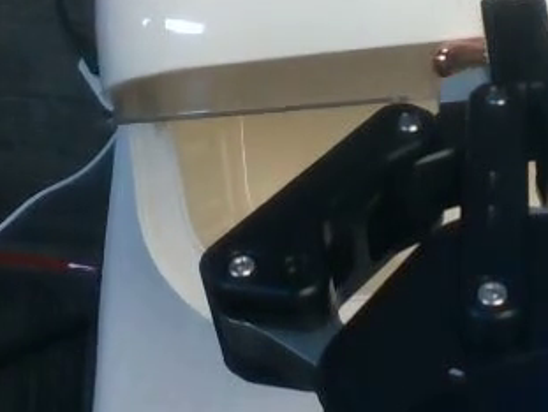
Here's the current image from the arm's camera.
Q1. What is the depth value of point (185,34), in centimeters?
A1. 38.9 cm

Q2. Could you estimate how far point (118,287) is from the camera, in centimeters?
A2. 68.0 cm

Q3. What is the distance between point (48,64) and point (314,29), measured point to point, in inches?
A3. 47.8 in

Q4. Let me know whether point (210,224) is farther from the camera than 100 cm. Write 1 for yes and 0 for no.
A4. 0

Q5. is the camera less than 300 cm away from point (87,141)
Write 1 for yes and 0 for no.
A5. 1

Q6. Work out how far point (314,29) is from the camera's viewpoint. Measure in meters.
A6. 0.377 m

